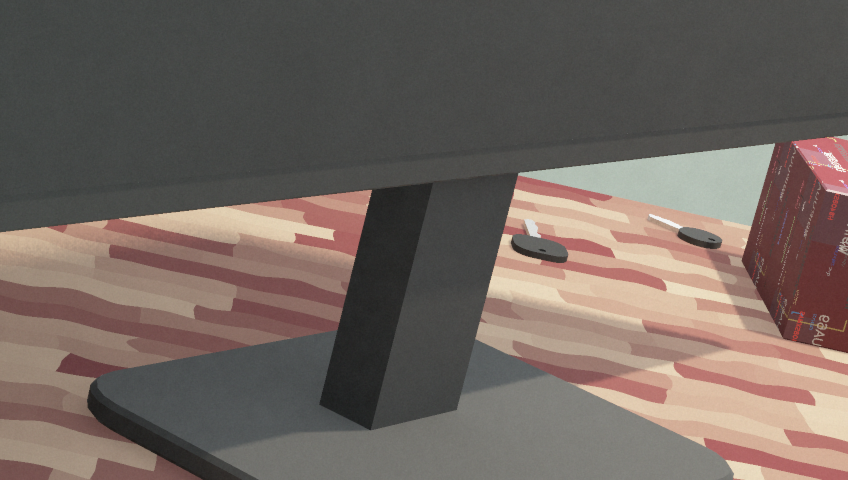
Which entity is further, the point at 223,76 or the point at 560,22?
the point at 560,22

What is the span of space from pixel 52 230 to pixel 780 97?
31.7 cm

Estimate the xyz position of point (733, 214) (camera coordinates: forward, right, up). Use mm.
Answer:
(4623, 543, 45)

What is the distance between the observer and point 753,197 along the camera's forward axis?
15.161 feet

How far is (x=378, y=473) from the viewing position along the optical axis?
927 mm

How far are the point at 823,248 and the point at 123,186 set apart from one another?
528 mm

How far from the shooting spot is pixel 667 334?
1.211 meters

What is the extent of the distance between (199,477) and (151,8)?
0.676ft

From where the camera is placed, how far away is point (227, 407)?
953 millimetres

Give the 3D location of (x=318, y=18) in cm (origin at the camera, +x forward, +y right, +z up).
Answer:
(83.4, -3.3, 7.0)

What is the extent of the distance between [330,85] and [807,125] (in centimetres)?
35.2

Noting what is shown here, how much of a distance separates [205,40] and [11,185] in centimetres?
8.2

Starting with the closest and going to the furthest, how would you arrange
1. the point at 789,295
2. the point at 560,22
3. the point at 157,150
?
the point at 157,150 < the point at 560,22 < the point at 789,295

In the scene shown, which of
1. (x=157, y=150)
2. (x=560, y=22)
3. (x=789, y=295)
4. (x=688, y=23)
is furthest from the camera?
(x=789, y=295)

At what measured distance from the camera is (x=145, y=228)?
117.3cm

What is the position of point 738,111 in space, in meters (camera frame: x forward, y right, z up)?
(1.087, 0.130, 0.053)

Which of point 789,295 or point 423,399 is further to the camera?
point 789,295

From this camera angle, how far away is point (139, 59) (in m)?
0.772

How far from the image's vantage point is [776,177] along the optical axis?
1331 mm

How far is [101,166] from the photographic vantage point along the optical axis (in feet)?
2.543

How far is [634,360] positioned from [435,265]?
223 millimetres

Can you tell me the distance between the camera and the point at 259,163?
2.745 ft
